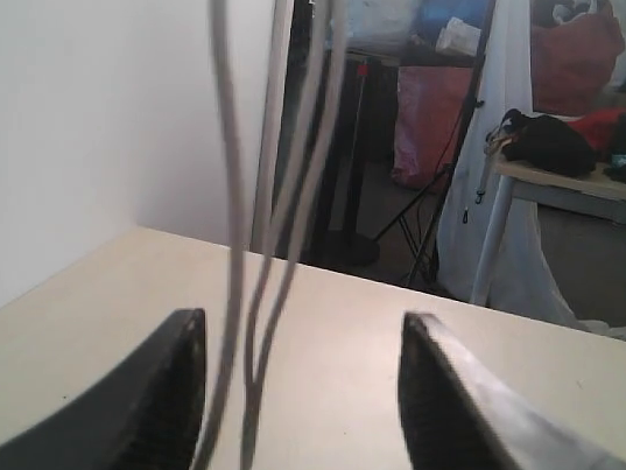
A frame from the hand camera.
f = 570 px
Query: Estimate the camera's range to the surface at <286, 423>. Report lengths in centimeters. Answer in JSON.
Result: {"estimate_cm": 51.7}
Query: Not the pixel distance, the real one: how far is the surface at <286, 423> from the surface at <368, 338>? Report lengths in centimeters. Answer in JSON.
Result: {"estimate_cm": 17.2}
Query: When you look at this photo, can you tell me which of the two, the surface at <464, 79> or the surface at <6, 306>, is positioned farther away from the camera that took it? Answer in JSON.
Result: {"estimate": "surface at <464, 79>"}
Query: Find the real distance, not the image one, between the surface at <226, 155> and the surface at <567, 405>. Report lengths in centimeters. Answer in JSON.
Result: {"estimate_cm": 75.4}
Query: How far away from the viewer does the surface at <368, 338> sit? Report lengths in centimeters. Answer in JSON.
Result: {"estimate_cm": 65.8}
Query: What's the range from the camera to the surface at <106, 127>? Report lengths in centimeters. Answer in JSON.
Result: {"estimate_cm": 72.7}
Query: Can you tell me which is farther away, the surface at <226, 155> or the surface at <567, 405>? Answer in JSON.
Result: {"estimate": "surface at <226, 155>"}
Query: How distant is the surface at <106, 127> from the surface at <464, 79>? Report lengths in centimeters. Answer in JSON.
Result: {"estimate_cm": 293.3}
